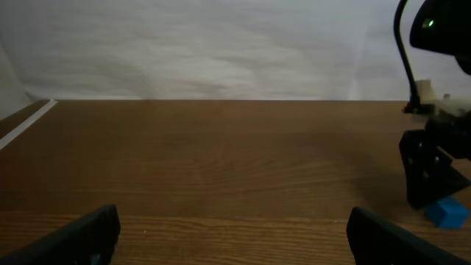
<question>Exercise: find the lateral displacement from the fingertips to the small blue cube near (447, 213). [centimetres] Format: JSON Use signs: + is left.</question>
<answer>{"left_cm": -24.5}</answer>
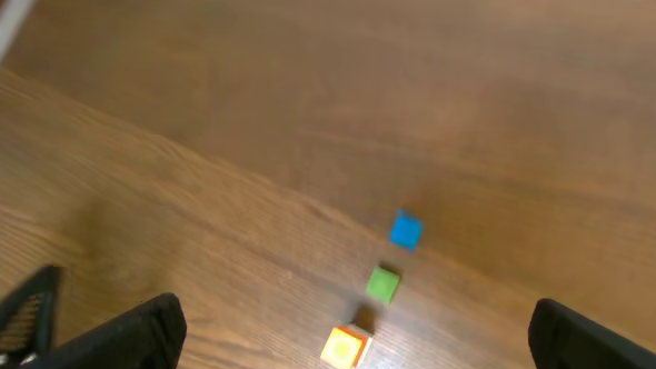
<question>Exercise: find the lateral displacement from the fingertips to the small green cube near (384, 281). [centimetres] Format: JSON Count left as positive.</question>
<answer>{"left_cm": -2.5}</answer>
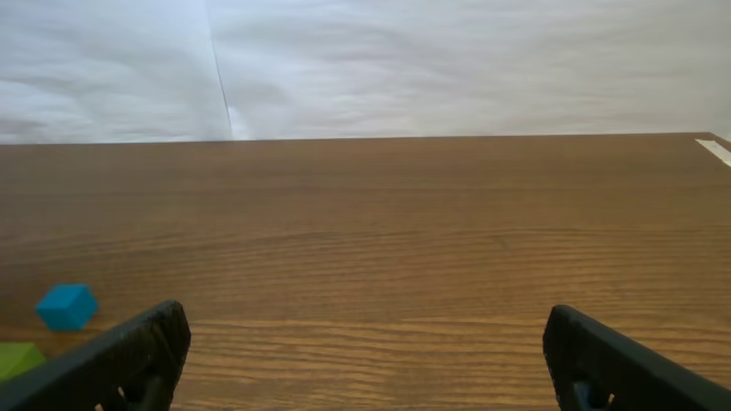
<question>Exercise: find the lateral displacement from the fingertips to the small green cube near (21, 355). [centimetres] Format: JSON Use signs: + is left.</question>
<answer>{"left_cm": 24.0}</answer>
